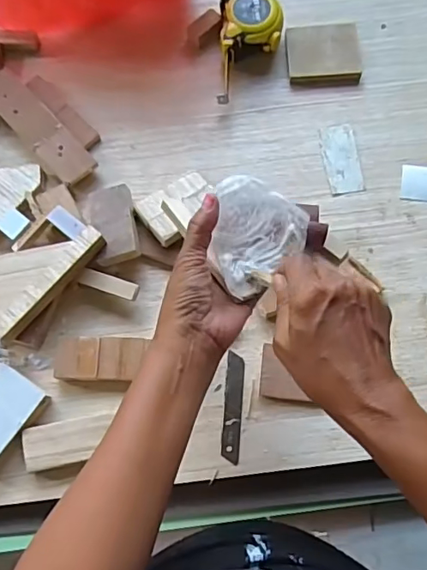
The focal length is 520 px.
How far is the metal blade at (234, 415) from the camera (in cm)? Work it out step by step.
Opposite edges: (237, 354), (229, 461)
Physical size: about 10.3 cm
Size in pixels = sqrt((237 - 229)^2 + (461 - 354)^2) = 107 px
Depth = focal length * physical size / size in pixels = 520 * 10.3 / 107 = 50.1 cm
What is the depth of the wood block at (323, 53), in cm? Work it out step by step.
Opposite edges: (285, 53), (361, 53)
Physical size: about 8.6 cm
Size in pixels = 361 - 285 = 76 px
Depth = focal length * physical size / size in pixels = 520 * 8.6 / 76 = 58.8 cm
